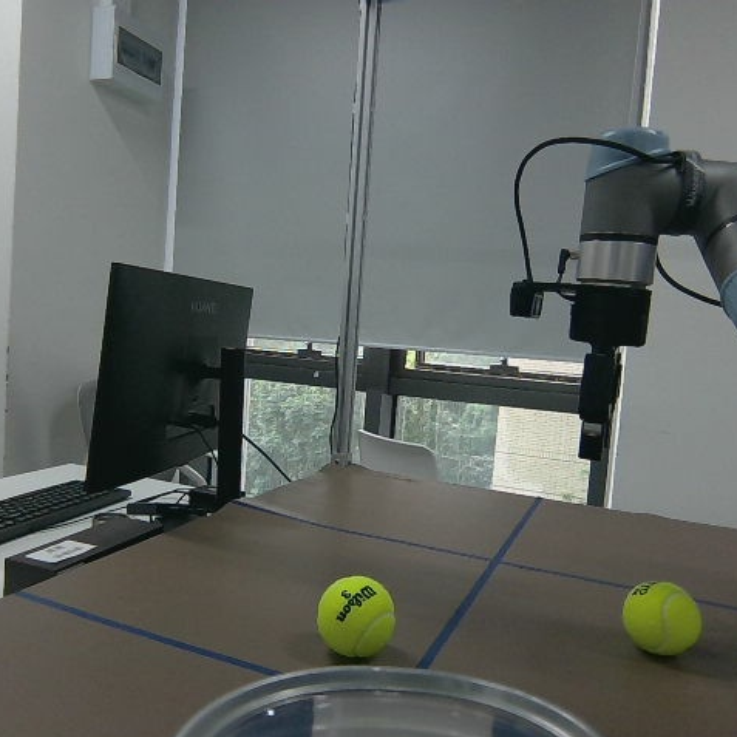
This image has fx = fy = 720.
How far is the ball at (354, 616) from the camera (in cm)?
62.6
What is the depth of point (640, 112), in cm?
224.3
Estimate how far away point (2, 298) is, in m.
2.19
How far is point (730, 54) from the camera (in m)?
2.15
